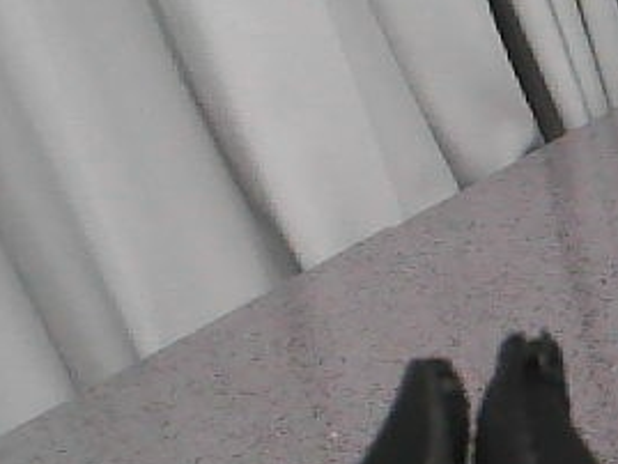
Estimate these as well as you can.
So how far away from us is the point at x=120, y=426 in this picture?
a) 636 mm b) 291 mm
a

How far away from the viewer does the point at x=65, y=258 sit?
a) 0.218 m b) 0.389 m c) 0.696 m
c

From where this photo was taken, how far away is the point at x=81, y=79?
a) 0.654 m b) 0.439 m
a

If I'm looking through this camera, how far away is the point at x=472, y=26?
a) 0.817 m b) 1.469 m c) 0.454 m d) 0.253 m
a

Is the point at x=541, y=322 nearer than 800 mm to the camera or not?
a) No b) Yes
b

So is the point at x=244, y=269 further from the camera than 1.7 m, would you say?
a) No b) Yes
a

